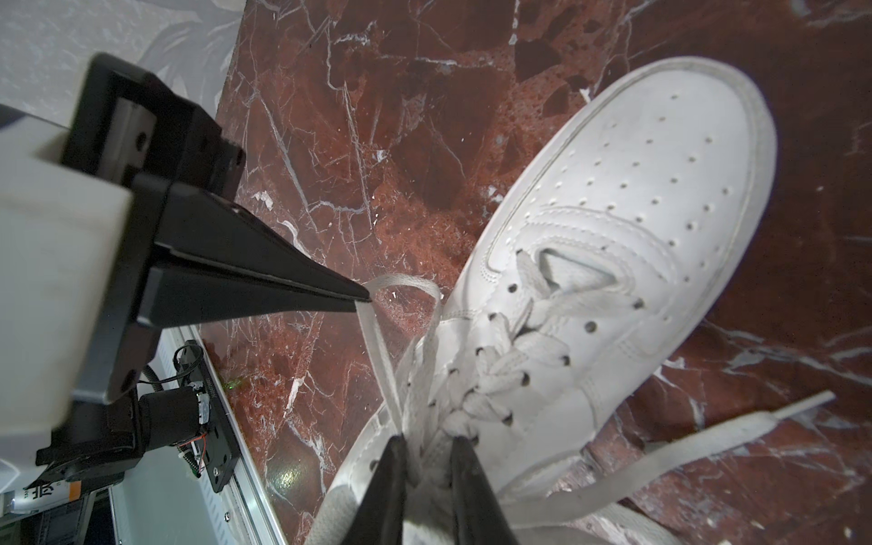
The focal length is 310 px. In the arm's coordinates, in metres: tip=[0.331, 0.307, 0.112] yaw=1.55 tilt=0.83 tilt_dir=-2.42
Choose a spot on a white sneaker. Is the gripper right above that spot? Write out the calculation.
White sneaker: at (613, 243)
Spot straight below the gripper: (428, 446)
Gap right in the image ≈ 0.052 m
Gap up in the image ≈ 0.059 m
Image right, in the arm's axes = (cos(yaw), sin(yaw)) = (cos(1.55), sin(1.55)) = (0.021, 1.000)
Image up, in the arm's axes = (-sin(yaw), cos(yaw)) = (-1.000, 0.021)
Move = gap right * image right + gap up * image up = 0.052 * (0.021, 1.000) + 0.059 * (-1.000, 0.021) = (-0.058, 0.053) m
Goal = tip + move = (0.331, 0.307) + (-0.058, 0.053) = (0.273, 0.360) m
Length of the move = sqrt((-0.058)^2 + 0.053^2) = 0.079 m
Lined up (within 0.02 m)? 0.079 >= 0.02, so no
